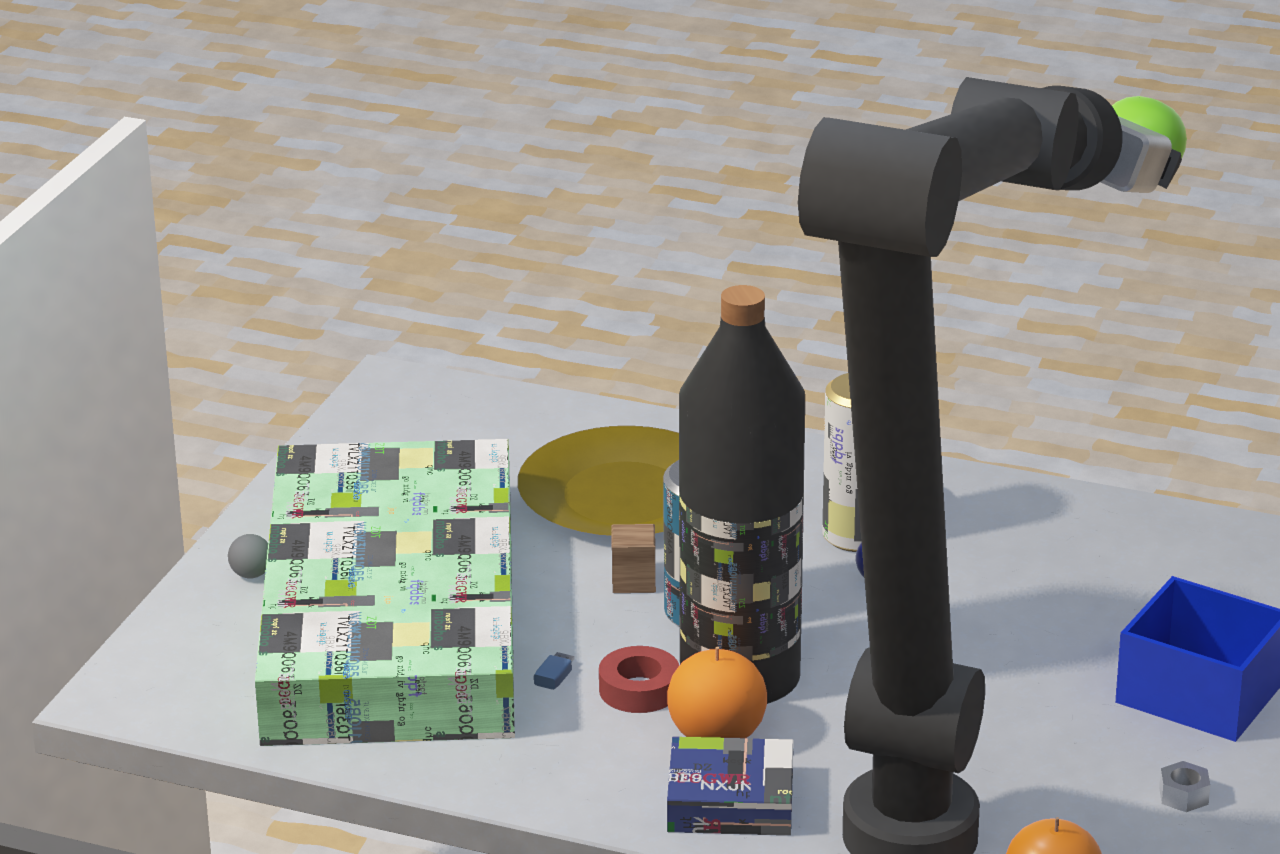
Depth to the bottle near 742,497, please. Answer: 2.35 metres
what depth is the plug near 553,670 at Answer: 2.46 metres
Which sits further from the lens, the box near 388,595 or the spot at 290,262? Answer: the spot at 290,262
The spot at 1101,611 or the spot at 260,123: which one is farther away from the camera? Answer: the spot at 260,123
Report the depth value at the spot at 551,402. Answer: 2.82 metres
